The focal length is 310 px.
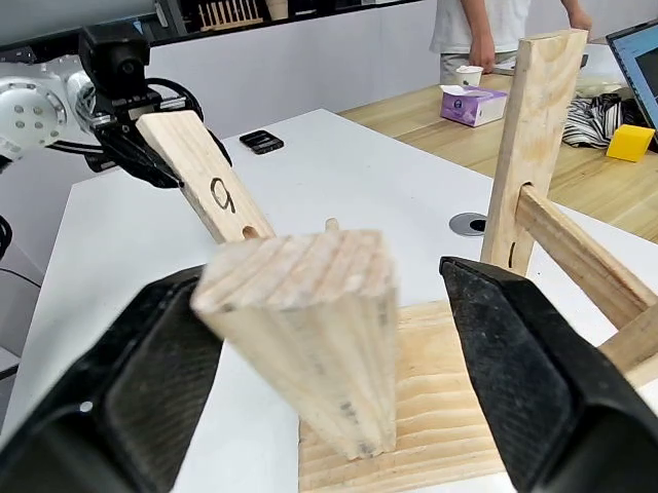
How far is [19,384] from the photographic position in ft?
1.11

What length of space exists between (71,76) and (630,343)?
1.418 ft

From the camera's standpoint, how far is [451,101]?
792 mm

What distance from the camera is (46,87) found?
0.26m

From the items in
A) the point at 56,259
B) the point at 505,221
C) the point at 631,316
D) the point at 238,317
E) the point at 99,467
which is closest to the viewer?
the point at 99,467

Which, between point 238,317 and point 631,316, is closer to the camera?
point 238,317

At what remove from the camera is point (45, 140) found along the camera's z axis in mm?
285

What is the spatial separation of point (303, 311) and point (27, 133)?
0.36 m

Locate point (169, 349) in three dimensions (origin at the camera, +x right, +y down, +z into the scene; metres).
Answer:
(-0.034, 0.019, 0.063)

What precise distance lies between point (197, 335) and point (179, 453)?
24 mm

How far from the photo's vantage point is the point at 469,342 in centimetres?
8.4

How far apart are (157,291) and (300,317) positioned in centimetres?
3.2

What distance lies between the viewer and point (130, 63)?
244mm

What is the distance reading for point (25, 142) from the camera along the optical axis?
0.28 meters

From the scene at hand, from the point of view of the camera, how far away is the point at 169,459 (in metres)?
0.06

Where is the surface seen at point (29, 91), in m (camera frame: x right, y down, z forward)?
(-0.261, -0.139, 0.260)

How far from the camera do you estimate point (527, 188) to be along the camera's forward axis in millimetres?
206

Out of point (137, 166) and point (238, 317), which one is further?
point (137, 166)

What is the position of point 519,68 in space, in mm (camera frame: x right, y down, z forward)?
(99, -101, 168)

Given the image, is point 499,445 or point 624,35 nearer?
point 499,445

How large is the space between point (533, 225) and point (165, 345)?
0.700 ft

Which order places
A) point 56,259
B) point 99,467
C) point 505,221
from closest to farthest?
point 99,467, point 505,221, point 56,259
